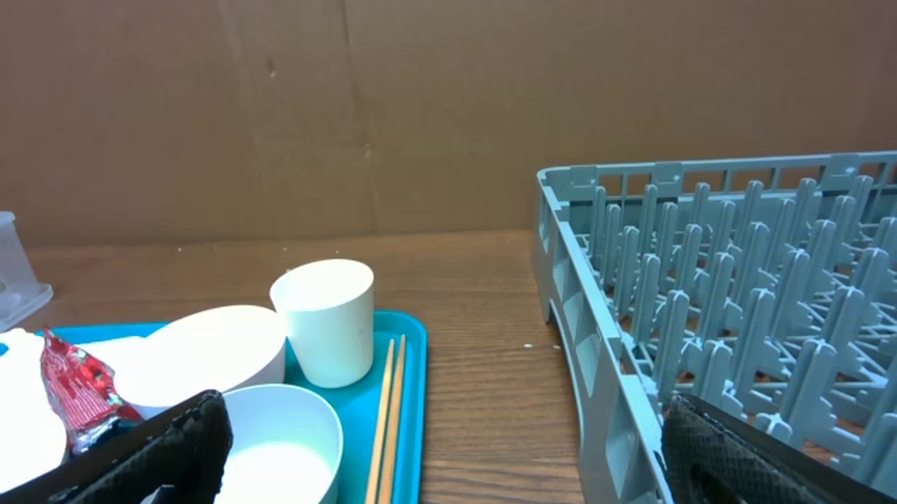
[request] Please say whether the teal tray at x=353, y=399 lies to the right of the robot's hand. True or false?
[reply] False
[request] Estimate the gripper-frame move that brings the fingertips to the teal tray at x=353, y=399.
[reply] Left by 2.8 inches, down by 7.2 inches and forward by 7.9 inches
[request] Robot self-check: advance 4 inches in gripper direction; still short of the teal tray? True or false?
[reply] True
